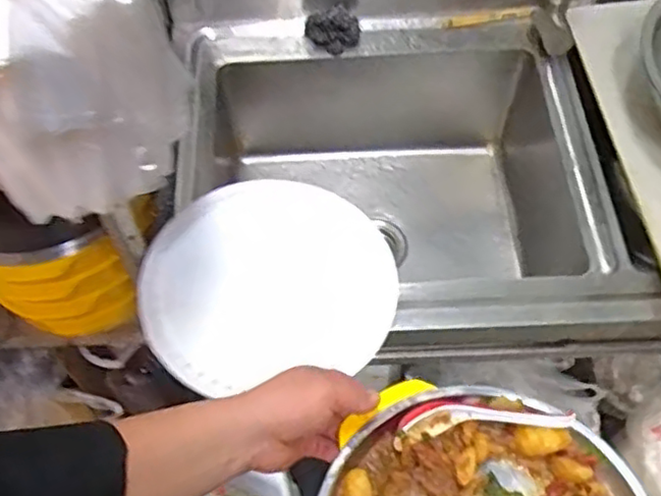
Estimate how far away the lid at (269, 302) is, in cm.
86.3
